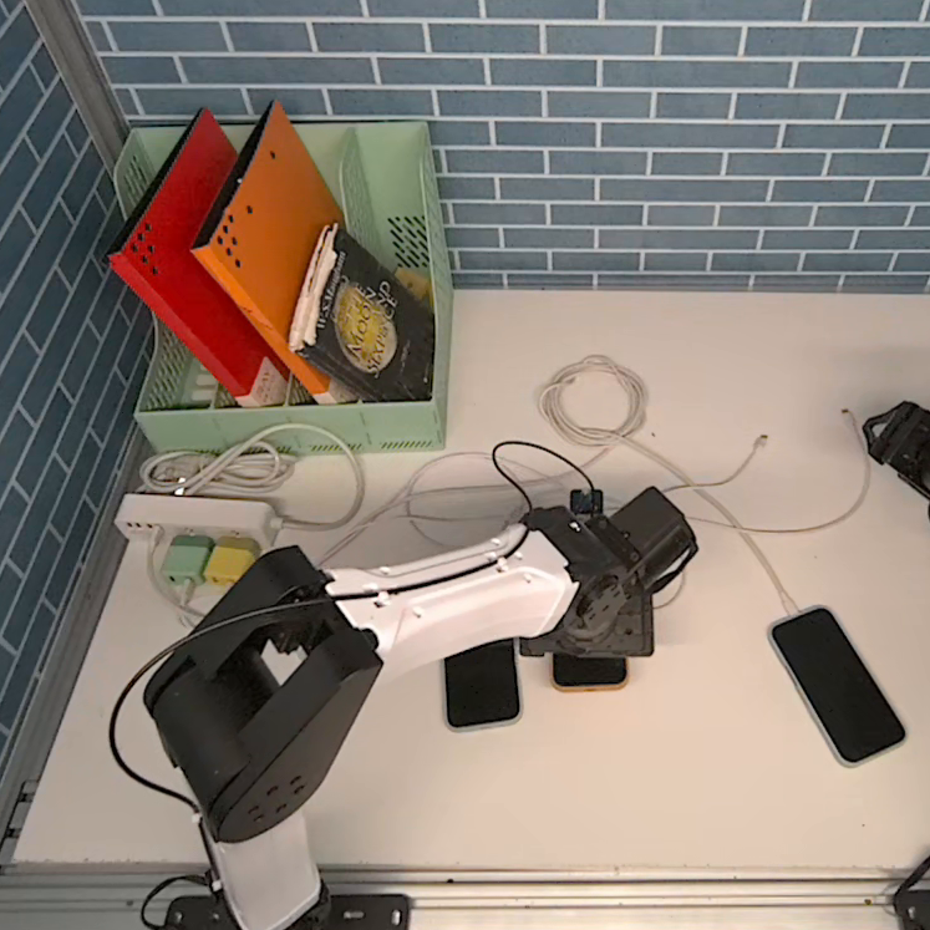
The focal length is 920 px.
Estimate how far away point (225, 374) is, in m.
0.974
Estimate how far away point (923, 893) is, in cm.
77.8
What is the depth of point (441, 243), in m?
1.153
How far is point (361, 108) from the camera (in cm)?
105.7
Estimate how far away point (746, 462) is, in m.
1.064
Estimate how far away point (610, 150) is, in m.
1.093
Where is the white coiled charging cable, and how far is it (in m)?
(589, 400), 1.118 m
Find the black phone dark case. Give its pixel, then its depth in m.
(819, 657), 0.907 m
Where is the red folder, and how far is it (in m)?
(157, 250), 0.876 m
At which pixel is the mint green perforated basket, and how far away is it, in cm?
(379, 182), 107.4 cm
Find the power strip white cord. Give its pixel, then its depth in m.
(247, 461), 1.004 m
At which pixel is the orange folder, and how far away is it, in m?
(267, 232), 0.949 m
